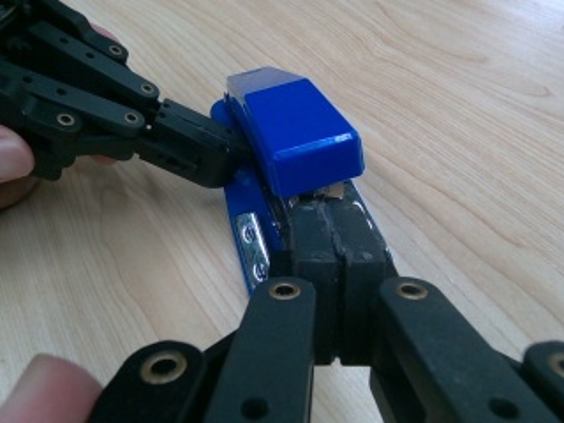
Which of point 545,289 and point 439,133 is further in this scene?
point 439,133

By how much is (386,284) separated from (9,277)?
0.566 ft

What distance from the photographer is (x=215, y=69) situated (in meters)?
0.249

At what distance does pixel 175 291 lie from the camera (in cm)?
15.9

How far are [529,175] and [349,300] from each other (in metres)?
0.143

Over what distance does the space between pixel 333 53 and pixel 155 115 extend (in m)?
0.142

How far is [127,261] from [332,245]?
0.118 metres

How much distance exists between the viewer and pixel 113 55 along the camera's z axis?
0.507 ft

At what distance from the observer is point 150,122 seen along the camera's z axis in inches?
6.02

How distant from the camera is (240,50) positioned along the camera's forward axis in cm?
26.0

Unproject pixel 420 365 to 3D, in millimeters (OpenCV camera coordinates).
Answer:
(21, 23, 56)

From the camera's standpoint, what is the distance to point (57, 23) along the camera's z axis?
14.9 cm

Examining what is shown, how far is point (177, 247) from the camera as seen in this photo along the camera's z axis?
17.1 cm

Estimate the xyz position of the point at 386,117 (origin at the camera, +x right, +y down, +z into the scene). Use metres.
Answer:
(0.057, -0.051, 0.206)

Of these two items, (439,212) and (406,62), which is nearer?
(439,212)

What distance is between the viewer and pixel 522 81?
211 millimetres

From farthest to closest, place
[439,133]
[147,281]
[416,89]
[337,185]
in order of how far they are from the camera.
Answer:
[416,89] → [439,133] → [147,281] → [337,185]

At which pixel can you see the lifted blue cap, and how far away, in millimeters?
(296, 129), 122 millimeters
